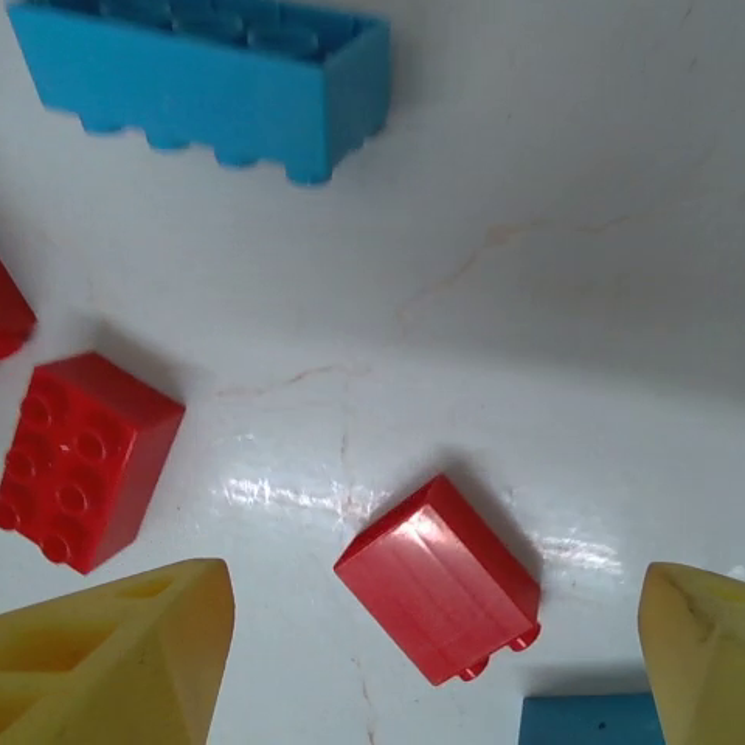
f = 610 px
**What's the overall length of the studded red brick located at (83, 458)? I need it in inches.**
2.1 in

**Which is farther from the spot the photo was taken from, the long blue brick located at (199, 70) or the table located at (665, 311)?**
the table

**Where along the depth axis is the studded red brick located at (83, 458), counting from the camera? I need it in inches.**
5.8 in

